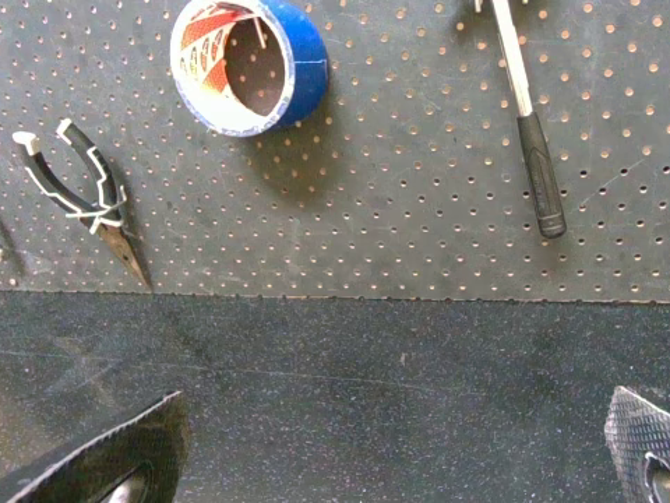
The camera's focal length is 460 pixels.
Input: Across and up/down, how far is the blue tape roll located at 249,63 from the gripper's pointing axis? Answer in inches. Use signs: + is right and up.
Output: (-4.6, 1.5)
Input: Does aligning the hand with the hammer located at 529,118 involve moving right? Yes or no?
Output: yes
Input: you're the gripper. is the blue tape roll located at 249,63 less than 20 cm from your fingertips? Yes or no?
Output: no
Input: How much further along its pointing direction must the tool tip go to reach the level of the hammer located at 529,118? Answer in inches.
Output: 9.4
